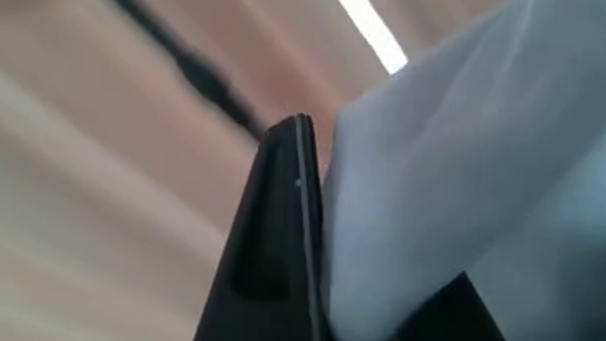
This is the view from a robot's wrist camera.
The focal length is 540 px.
### As seen in the photo, which lies farther from the camera: the surface at x=140, y=170 or the surface at x=10, y=102?
(A) the surface at x=10, y=102 (B) the surface at x=140, y=170
B

### As seen in the photo, which lies farther from the camera: the surface at x=89, y=223 or the surface at x=79, y=313?
(A) the surface at x=79, y=313 (B) the surface at x=89, y=223
A

### As seen in the photo, which lies farther from the camera: the surface at x=5, y=15 or the surface at x=303, y=17?
(A) the surface at x=303, y=17 (B) the surface at x=5, y=15
A

### I need to know if the surface at x=95, y=175 is closer than 0.5 m to the camera.
(A) No (B) Yes
A

### Taking depth into account, what's the distance between the surface at x=79, y=313 and the surface at x=5, y=15?
(A) 0.356 m (B) 0.578 m
B

### What is the Euclidean distance between the surface at x=10, y=102 and the surface at x=89, y=223?
(A) 0.057 m (B) 0.149 m (C) 0.092 m (D) 0.240 m
D

